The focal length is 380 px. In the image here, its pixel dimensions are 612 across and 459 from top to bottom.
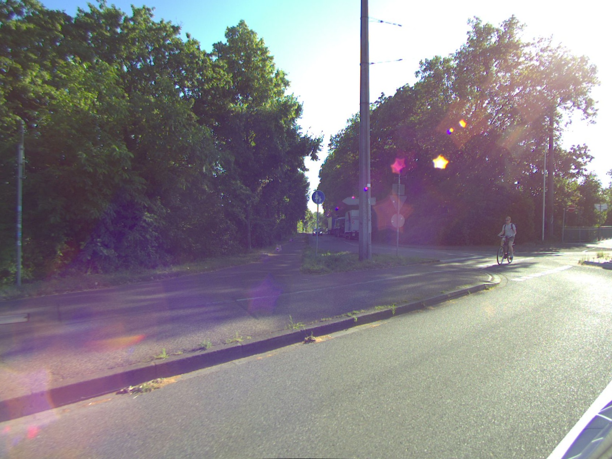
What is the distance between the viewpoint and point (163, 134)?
418 inches

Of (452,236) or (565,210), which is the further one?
(565,210)

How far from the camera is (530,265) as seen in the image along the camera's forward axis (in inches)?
556

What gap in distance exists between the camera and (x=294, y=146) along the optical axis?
1983cm

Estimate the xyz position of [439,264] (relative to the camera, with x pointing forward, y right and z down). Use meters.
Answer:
(14.22, 4.98, 1.24)

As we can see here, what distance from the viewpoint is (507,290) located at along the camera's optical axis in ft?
28.6

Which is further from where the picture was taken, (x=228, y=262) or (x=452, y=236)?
(x=452, y=236)

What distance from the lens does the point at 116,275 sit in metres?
9.68

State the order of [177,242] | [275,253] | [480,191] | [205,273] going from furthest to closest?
[480,191] → [275,253] → [177,242] → [205,273]

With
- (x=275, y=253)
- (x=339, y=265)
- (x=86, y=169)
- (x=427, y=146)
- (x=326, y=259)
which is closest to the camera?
(x=86, y=169)

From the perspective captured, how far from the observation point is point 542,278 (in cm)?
1059

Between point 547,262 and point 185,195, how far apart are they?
49.3 ft

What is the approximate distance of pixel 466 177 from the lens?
32.4 m

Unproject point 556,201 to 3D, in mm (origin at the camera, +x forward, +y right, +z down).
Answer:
(33072, 21732, -2353)

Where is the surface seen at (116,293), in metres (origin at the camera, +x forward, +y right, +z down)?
(7.28, -3.63, 1.19)

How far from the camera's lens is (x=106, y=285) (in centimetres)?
839

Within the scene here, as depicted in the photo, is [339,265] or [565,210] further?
[565,210]

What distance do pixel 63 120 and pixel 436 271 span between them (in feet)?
34.7

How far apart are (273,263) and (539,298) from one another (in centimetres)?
876

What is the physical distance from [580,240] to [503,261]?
74.9 feet

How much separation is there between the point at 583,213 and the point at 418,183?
14198 millimetres

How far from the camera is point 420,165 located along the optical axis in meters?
44.4

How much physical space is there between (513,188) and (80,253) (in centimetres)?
3594
